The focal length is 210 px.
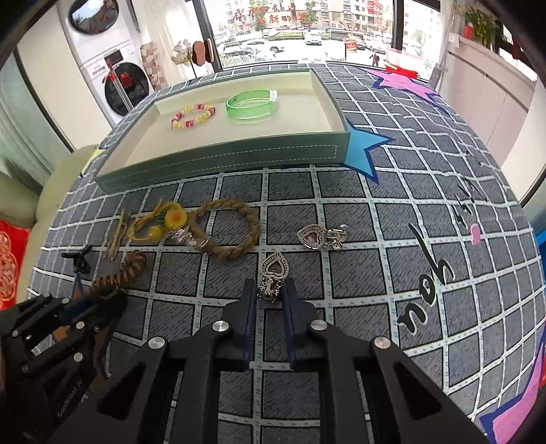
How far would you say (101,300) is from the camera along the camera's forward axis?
0.374ft

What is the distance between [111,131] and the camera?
0.342 meters

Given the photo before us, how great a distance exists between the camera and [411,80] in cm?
30.7

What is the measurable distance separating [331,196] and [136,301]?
7.00 inches

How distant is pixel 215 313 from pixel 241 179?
11.6cm

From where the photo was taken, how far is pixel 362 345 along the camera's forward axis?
6.5cm

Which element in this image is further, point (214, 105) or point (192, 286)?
point (214, 105)

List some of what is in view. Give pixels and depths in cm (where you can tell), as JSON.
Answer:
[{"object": "tan braided rope bracelet", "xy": [235, 227]}, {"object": "silver heart-shaped earring", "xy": [312, 236], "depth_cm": 14.4}]

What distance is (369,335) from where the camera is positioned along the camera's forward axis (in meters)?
0.106

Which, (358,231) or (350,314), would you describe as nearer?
(350,314)

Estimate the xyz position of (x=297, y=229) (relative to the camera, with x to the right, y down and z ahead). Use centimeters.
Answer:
(2.2, -0.3, 15.0)

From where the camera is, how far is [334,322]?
0.115 m

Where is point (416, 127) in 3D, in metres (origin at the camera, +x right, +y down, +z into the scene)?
(0.200, -0.141, 0.201)

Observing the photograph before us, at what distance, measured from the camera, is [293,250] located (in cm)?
14.3

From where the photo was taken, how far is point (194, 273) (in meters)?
0.144

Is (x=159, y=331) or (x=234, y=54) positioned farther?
(x=234, y=54)

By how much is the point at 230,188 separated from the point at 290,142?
0.215 ft

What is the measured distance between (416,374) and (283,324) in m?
0.085
